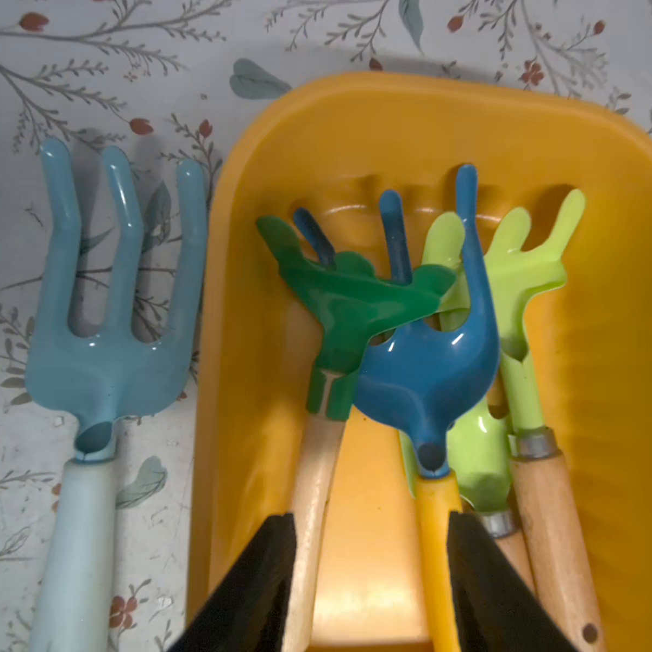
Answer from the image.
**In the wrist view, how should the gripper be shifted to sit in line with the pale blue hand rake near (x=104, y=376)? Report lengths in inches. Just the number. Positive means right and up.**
-4.2, 0.2

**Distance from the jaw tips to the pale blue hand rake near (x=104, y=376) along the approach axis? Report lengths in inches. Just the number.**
2.4

